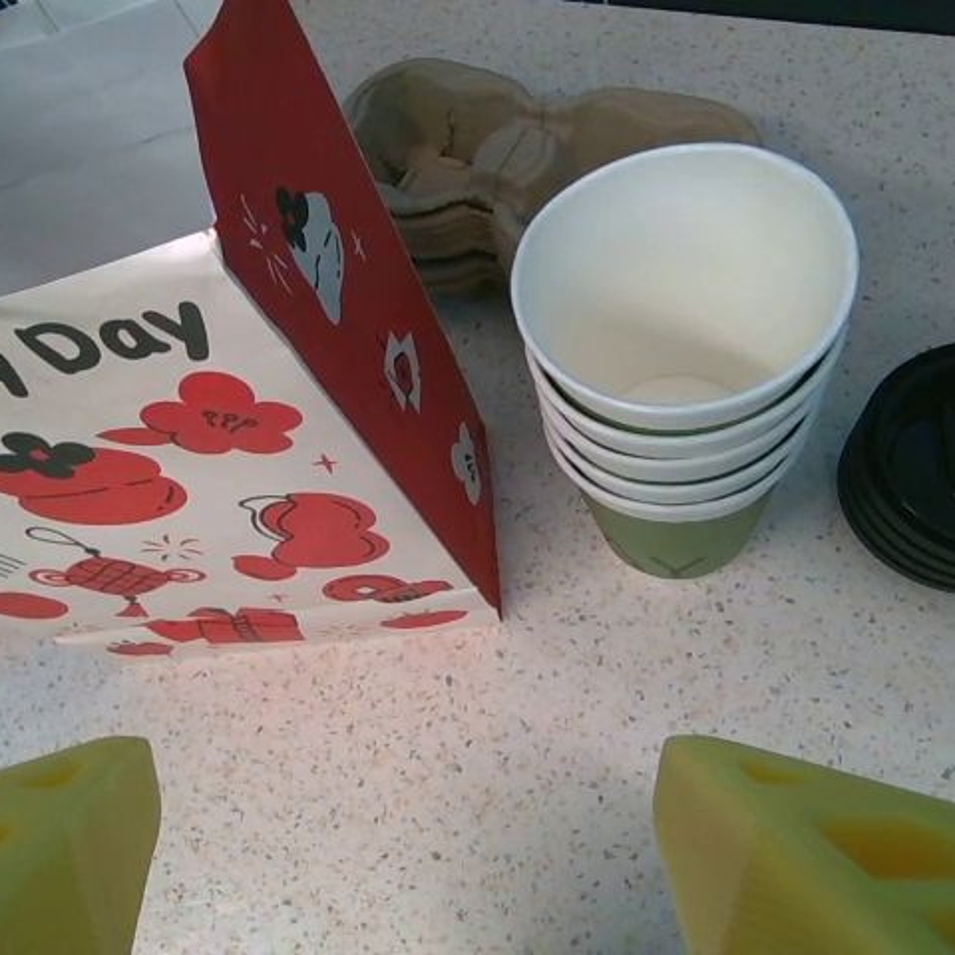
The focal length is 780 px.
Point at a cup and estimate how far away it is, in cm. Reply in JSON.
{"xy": [683, 279], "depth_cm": 25.3}
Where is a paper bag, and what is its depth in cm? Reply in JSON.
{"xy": [205, 438], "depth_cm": 20.7}
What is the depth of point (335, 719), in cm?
36.9
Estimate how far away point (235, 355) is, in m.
0.17
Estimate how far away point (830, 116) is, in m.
0.43
